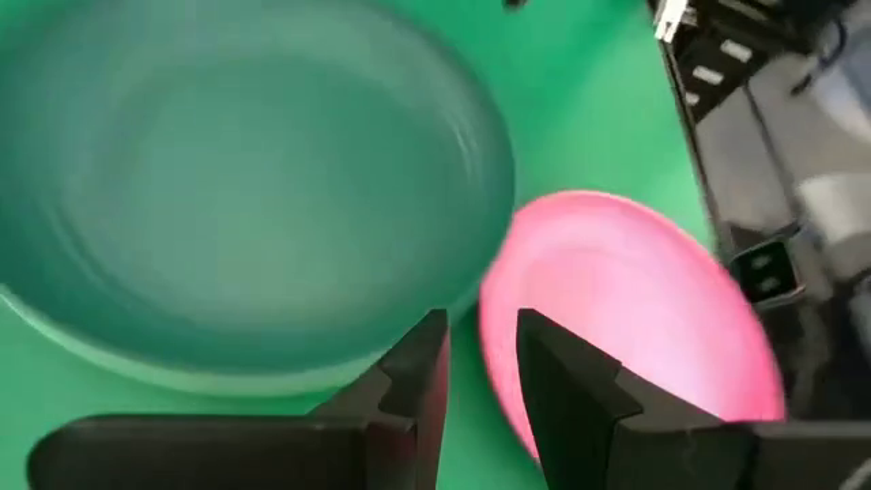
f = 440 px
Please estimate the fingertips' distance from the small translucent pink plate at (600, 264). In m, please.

0.209 m

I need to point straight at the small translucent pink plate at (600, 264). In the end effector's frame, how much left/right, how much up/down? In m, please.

right by 0.097 m; down by 0.055 m

